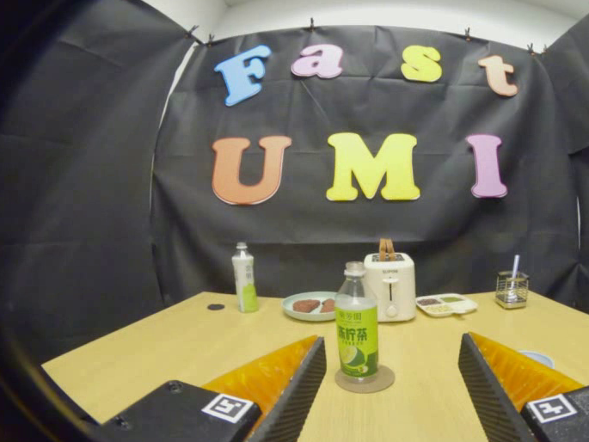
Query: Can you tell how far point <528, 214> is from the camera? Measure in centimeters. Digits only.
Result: 78.9
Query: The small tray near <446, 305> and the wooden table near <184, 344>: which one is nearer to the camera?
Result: wooden table
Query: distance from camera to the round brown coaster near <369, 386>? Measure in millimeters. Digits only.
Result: 322
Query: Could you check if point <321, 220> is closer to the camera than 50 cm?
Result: no
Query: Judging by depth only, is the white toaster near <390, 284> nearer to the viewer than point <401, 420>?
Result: no
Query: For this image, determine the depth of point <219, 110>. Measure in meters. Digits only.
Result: 1.063
